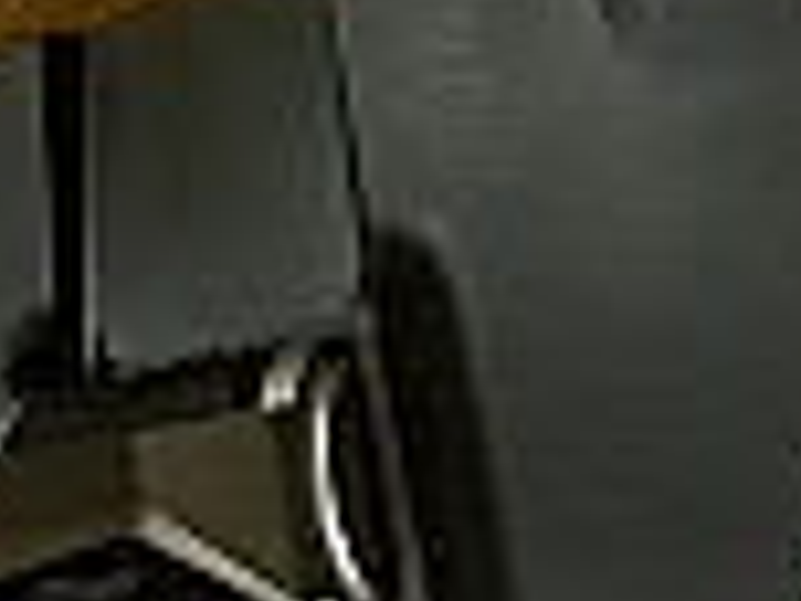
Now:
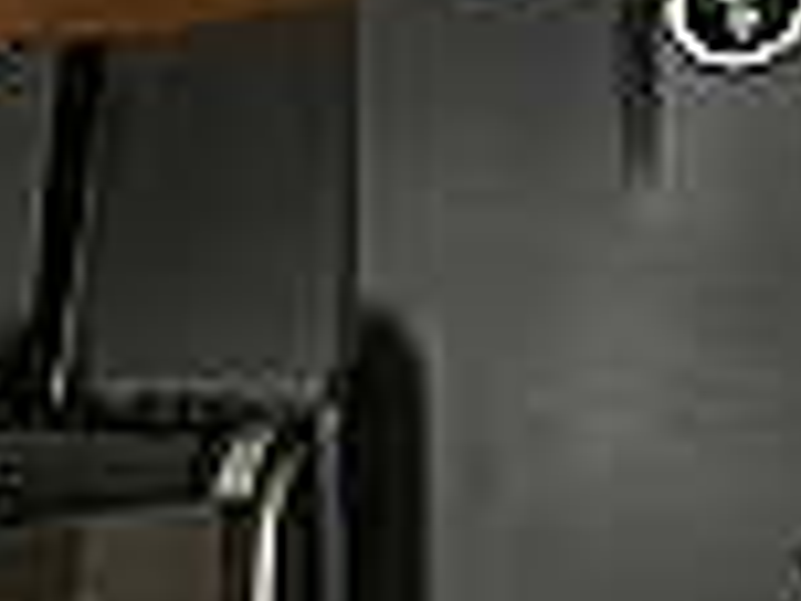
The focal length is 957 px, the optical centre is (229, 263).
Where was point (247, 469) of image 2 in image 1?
[289, 379]
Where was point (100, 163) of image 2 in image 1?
[96, 147]
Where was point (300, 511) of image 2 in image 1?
[350, 419]
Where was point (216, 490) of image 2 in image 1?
[261, 404]
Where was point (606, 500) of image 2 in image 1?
[650, 357]
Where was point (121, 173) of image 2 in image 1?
[119, 153]
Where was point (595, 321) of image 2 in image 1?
[606, 186]
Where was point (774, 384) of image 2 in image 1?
[795, 210]
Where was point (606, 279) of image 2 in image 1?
[609, 144]
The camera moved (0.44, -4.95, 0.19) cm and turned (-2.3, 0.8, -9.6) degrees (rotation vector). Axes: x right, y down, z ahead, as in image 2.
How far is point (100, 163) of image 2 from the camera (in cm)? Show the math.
Same point in image 1: (96, 147)
Lens distortion: small
Corrected for the turn = (96, 147) rotated by (2.3, -0.8, 9.6) degrees = (106, 86)
Disparity in y = 86 - 163 = -77 px
Pixels from centre = 86 - 263 = -177 px
Depth = (focal length * move down - pixels from centre * move ahead) / disparity = (957 * (-4.95) - (-177) * 0.19) / (-77) = (-4737.15 - (-33.63)) / (-77) = -4703.52 / (-77) = 61.1 cm
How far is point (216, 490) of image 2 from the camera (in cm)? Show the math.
Same point in image 1: (261, 404)
Lens distortion: small
Corrected for the turn = (261, 404) rotated by (2.3, -0.8, 9.6) degrees = (227, 367)
Disparity in y = 367 - 490 = -123 px
Pixels from centre = 367 - 263 = 104 px
Depth = (focal length * move down - pixels from centre * move ahead) / disparity = (957 * (-4.95) - 104 * 0.19) / (-123) = (-4737.15 - 19.76) / (-123) = -4756.91 / (-123) = 38.7 cm
